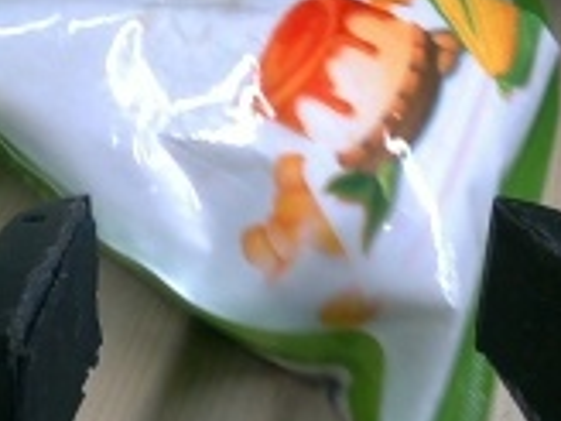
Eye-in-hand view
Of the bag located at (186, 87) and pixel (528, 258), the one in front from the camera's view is pixel (528, 258).
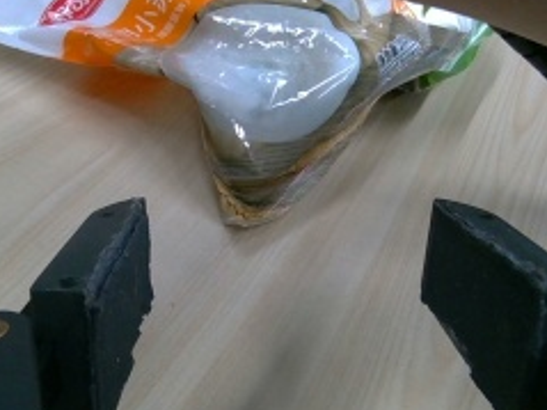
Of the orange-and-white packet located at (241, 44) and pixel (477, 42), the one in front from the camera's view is the orange-and-white packet located at (241, 44).
